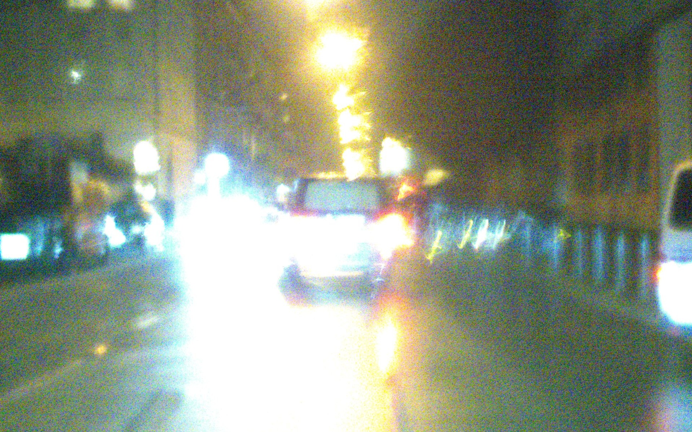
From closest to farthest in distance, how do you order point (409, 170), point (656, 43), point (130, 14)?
1. point (409, 170)
2. point (656, 43)
3. point (130, 14)

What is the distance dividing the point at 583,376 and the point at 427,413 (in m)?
2.57

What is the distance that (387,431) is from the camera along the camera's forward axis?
8239mm

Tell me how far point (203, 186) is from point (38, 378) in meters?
60.7

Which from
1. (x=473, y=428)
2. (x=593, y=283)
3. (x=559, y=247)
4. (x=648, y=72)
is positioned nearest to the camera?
(x=473, y=428)

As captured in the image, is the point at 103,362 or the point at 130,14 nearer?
the point at 103,362

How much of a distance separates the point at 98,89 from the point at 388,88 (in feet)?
60.5

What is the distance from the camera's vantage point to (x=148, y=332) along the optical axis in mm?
14359

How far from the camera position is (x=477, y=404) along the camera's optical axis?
364 inches

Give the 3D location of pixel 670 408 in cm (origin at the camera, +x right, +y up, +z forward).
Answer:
(240, -141, 921)

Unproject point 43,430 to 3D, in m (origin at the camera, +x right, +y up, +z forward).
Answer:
(-1.97, -1.39, 8.12)

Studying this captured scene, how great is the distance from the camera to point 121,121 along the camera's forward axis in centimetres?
5040

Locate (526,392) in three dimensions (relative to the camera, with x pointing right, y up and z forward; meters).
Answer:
(1.44, -1.41, 9.97)

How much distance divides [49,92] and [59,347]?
3990 cm

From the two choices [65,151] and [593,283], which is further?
[65,151]

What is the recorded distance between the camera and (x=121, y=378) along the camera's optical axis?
1032 cm

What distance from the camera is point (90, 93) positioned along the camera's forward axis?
50.4 m

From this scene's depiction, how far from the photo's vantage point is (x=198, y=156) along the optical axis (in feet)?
233

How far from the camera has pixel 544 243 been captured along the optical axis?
94.6 feet

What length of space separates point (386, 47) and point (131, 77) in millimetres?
18105

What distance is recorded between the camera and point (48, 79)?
168 feet

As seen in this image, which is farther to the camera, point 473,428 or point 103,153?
point 103,153

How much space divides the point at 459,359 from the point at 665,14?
34561mm
